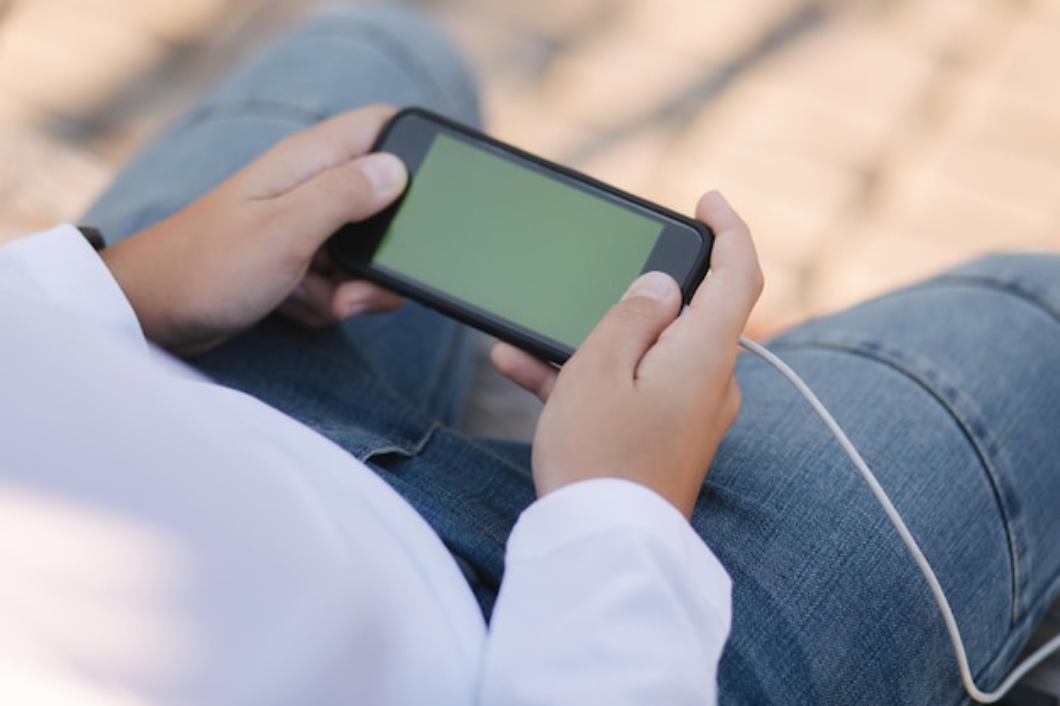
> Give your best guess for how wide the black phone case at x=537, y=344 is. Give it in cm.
6.9 cm
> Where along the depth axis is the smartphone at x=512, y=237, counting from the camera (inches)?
24.3 in
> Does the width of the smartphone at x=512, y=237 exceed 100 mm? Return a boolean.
false
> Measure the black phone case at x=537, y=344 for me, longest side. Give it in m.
0.140 m
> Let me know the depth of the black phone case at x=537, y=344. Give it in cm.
59.4 cm
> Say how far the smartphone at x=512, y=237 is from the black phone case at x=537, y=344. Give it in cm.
4.7 cm
